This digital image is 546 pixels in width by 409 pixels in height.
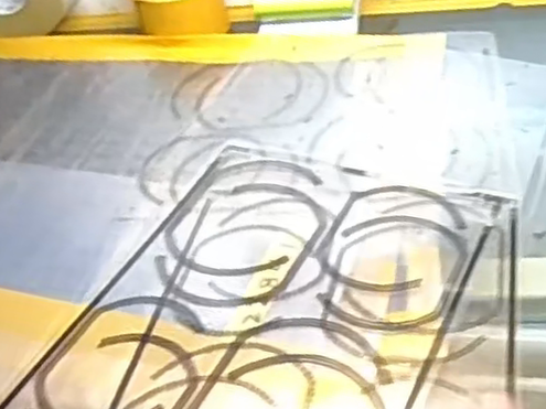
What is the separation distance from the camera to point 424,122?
0.586 meters

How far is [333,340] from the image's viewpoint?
0.438 meters

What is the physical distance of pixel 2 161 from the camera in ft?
2.130

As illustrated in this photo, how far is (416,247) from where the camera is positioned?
1.601ft

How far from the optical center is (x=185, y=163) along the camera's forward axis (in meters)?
0.606

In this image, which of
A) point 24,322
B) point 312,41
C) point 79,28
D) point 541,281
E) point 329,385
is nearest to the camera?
point 329,385

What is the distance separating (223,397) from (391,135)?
0.847 ft

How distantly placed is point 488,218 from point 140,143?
0.990 feet

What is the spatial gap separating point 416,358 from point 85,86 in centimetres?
46.3

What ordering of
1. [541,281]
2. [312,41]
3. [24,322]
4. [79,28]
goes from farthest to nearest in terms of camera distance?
[79,28] > [312,41] > [541,281] > [24,322]

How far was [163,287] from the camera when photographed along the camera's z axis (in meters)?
0.508

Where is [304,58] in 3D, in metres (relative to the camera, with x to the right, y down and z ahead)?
(0.031, -0.137, 0.701)

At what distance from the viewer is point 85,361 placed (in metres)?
0.469

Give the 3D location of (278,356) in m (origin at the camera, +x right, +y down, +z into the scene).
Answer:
(0.004, 0.089, 0.437)

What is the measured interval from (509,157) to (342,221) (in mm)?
138

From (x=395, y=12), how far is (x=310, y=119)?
23.7cm

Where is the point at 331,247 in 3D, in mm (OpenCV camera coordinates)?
(40, 29, 502)

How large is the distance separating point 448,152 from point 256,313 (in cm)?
20.0

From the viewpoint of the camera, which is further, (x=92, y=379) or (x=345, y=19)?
(x=345, y=19)

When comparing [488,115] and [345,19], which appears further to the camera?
[345,19]

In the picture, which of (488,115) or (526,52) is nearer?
(488,115)

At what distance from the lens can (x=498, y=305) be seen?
44.0cm

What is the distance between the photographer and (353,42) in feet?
2.340
